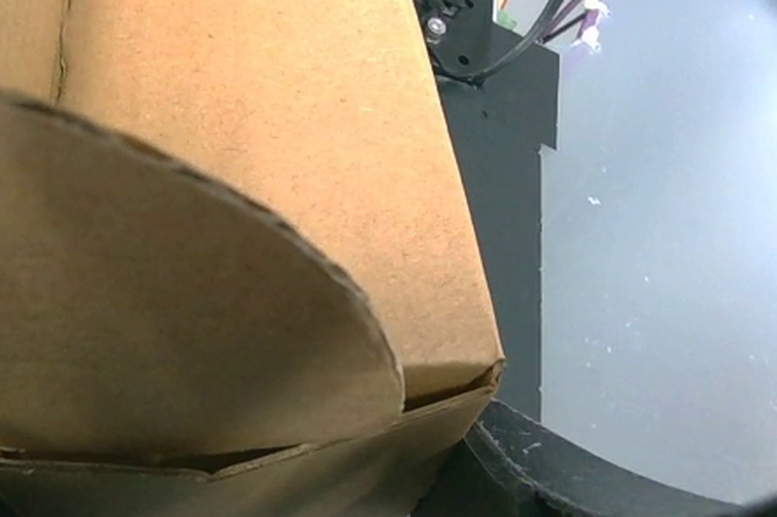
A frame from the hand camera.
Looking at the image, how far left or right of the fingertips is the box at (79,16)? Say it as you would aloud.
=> left: three centimetres
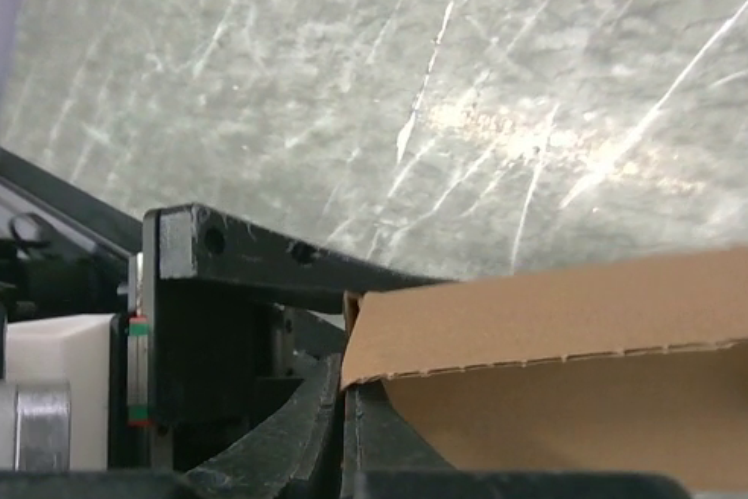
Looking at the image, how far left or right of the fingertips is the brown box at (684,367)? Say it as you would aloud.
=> right: ten centimetres
